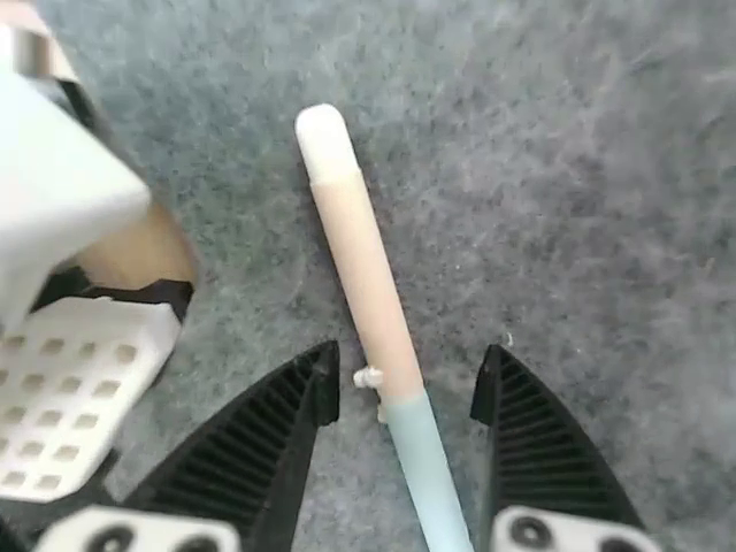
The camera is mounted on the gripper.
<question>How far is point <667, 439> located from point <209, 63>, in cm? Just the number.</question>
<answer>15.0</answer>
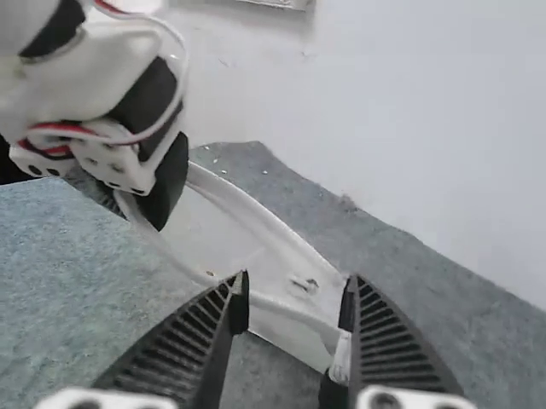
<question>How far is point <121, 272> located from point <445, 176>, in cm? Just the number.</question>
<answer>39.4</answer>
